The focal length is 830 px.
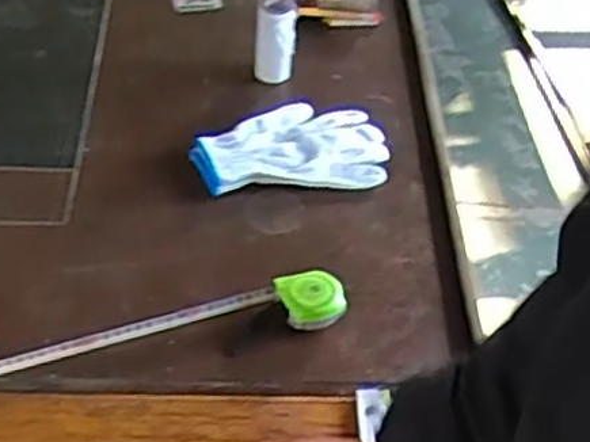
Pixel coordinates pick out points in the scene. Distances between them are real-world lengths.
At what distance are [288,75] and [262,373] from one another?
1.329 ft

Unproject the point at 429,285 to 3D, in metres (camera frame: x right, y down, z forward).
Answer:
(0.137, 0.066, 0.845)

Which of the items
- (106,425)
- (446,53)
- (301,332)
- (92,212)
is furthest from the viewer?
(446,53)

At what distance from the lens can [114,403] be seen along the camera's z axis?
0.731 meters

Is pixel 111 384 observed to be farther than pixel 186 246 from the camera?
No

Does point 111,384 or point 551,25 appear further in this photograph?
point 551,25

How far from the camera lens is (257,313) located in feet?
2.604

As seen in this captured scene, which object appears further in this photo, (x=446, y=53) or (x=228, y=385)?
(x=446, y=53)

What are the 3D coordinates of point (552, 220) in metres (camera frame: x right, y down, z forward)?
(0.599, -0.001, 1.944)

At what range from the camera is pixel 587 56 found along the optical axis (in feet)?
7.694

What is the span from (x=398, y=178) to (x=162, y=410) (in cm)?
37.8

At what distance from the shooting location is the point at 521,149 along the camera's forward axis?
2.085 m

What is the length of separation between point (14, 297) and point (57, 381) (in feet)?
0.347

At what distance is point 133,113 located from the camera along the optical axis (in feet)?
3.199

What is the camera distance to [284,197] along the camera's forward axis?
909mm

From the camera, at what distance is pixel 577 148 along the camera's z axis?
212.5 cm

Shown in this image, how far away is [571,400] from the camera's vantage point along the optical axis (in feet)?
1.031

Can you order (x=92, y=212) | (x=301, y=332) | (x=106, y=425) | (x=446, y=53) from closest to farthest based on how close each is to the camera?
1. (x=106, y=425)
2. (x=301, y=332)
3. (x=92, y=212)
4. (x=446, y=53)

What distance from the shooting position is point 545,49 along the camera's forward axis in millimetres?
2350

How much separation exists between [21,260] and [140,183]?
165 millimetres

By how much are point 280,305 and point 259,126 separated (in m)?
0.242

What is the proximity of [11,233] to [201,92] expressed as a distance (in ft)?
0.978

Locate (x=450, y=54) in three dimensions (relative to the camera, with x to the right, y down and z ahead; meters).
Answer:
(0.430, -0.457, 2.320)
